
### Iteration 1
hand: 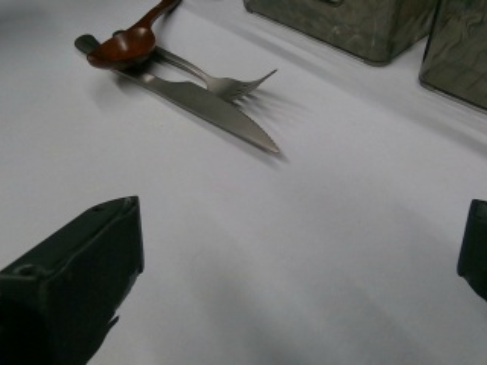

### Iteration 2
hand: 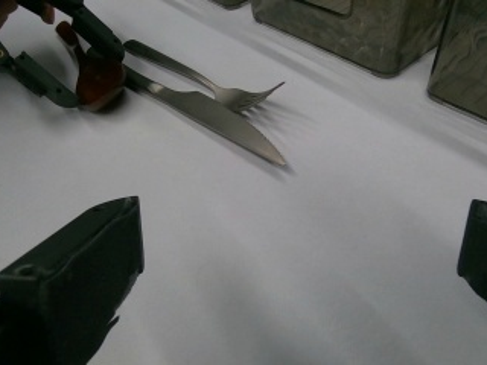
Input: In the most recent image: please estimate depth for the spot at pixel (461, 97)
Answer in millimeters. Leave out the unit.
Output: 176
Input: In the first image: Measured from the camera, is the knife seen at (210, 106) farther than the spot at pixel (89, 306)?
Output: Yes.
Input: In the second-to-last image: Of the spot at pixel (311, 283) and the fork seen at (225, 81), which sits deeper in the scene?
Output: fork seen at (225, 81)
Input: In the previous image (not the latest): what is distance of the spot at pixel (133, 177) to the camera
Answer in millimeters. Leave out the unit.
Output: 186
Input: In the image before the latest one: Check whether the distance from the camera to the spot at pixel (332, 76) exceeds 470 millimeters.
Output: No.
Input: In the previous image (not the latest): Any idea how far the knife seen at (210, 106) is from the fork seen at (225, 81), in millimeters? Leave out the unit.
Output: 30
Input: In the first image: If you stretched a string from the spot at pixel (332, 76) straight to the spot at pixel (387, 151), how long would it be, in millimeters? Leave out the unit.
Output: 71
